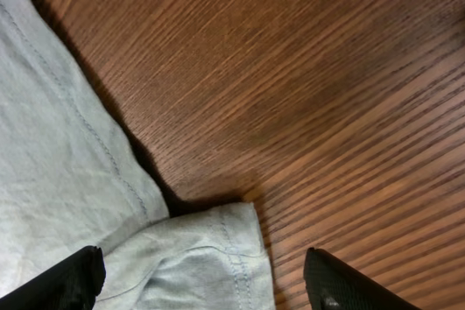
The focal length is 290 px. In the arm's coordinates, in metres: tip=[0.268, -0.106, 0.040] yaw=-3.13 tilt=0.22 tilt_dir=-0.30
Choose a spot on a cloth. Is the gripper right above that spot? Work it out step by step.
Cloth: pixel (42, 191)
Where the gripper would land: (226, 190)
Offset right in the image ≈ -0.112 m
Offset up in the image ≈ -0.015 m
Image right, in the arm's axes = (cos(yaw), sin(yaw)) = (cos(-3.13), sin(-3.13)) = (-1.000, -0.012)
Image up, in the arm's axes = (-sin(yaw), cos(yaw)) = (0.012, -1.000)
Move = offset right × image right + offset up × image up = -0.112 × (-1.000, -0.012) + (-0.015) × (0.012, -1.000) = (0.112, 0.016) m
New position = tip + move = (0.268, -0.106) + (0.112, 0.016) = (0.380, -0.090) m
Distance to move = √(0.112² + 0.016²) = 0.113 m
Lined up (within 0.02 m)? 0.113 ≥ 0.02, so no
